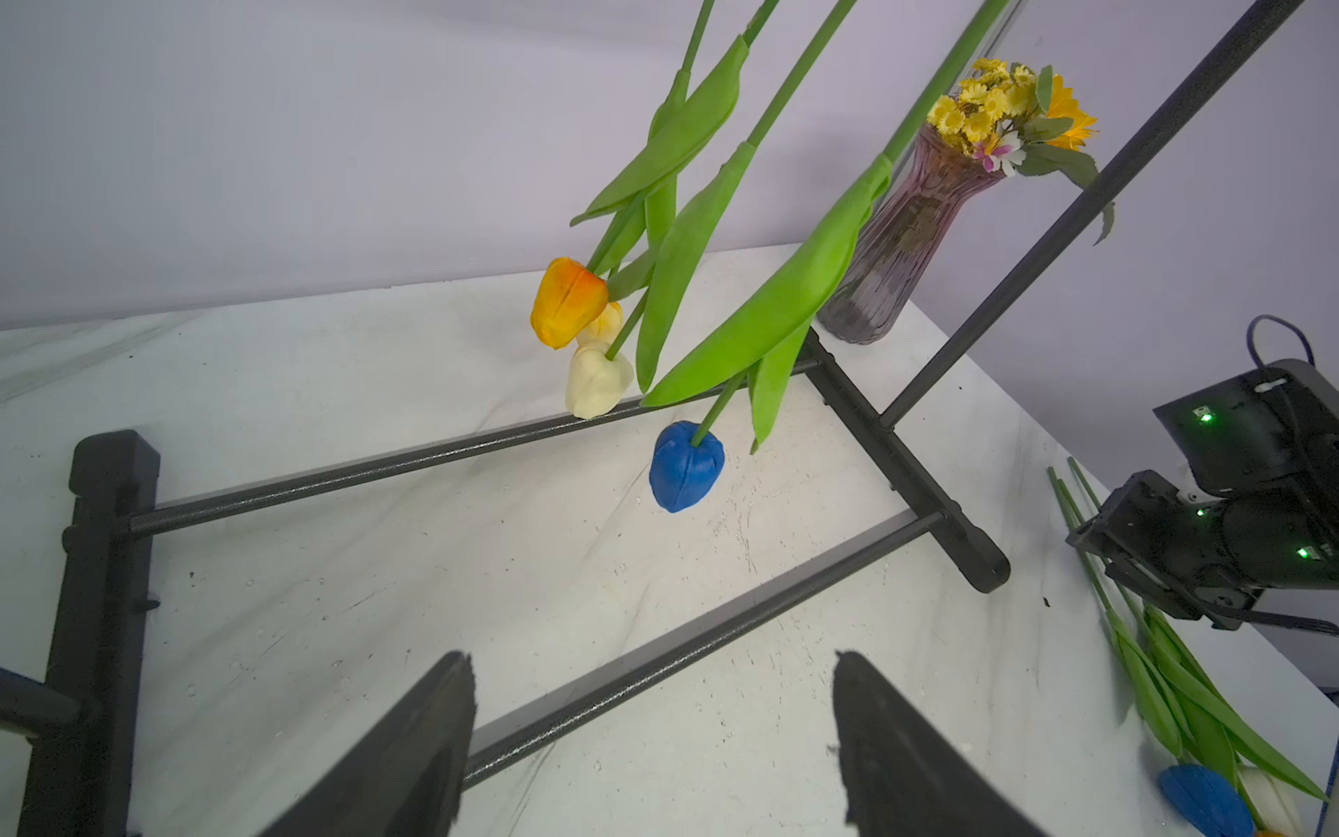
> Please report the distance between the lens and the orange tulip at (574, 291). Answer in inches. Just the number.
8.8
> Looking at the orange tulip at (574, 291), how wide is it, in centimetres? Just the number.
2.9
